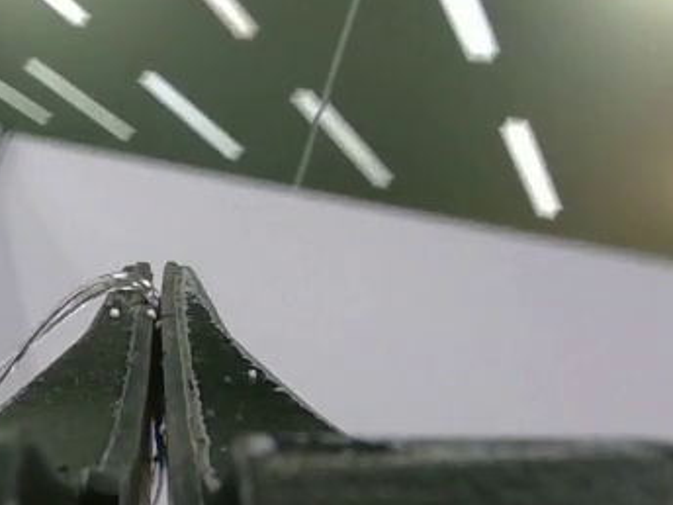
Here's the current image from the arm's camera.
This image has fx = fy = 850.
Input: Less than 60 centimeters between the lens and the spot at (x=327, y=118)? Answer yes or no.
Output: No
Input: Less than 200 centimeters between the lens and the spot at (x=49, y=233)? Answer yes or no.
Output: Yes
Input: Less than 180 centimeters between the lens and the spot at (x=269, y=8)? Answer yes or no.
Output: Yes
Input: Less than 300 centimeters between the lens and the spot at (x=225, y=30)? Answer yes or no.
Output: Yes
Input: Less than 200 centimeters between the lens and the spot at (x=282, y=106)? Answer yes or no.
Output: Yes
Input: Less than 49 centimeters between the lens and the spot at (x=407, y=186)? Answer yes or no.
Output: No
